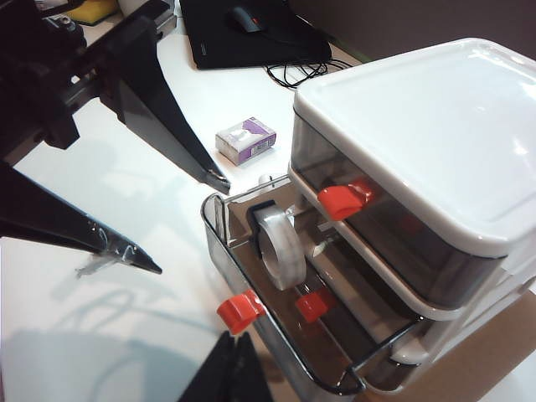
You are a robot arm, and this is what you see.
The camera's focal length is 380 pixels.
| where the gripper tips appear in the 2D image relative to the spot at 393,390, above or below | above |
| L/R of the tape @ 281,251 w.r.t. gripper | right |
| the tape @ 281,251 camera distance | 21.4 centimetres |
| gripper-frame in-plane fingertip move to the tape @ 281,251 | right: 1.2 centimetres / down: 5.5 centimetres |
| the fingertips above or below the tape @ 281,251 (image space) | below |
